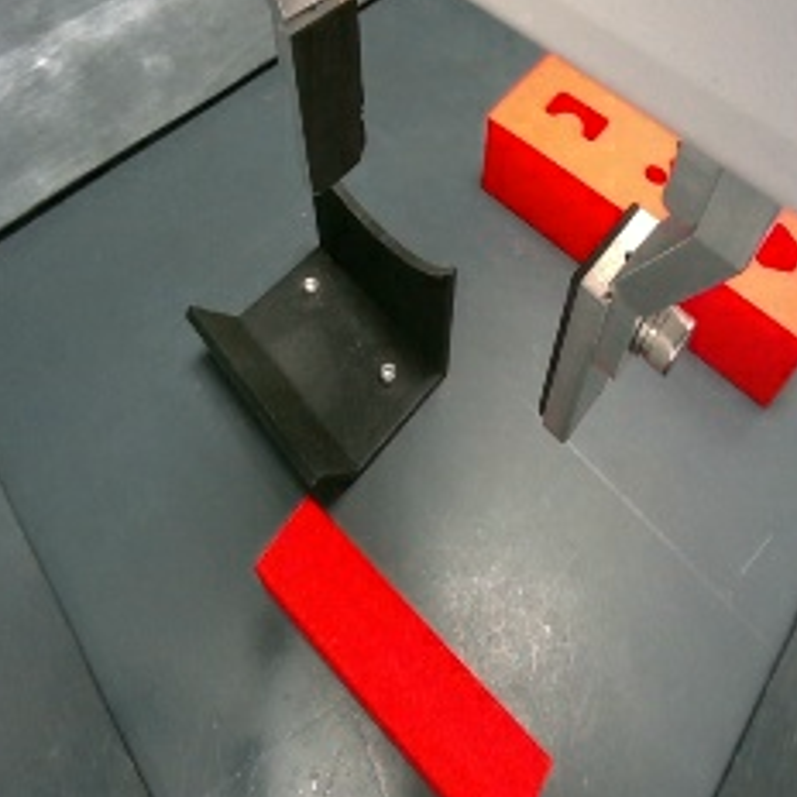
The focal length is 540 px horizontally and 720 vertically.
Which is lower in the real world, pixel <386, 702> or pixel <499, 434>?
Pixel <499, 434>
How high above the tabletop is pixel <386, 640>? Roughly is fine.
1 inch
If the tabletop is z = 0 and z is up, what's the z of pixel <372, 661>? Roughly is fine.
1 inch
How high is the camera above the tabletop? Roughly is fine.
11 inches
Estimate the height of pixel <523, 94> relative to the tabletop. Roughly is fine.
2 inches
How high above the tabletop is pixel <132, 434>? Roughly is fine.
0 inches
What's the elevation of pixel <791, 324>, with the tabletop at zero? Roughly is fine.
2 inches
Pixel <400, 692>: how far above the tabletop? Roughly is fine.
1 inch
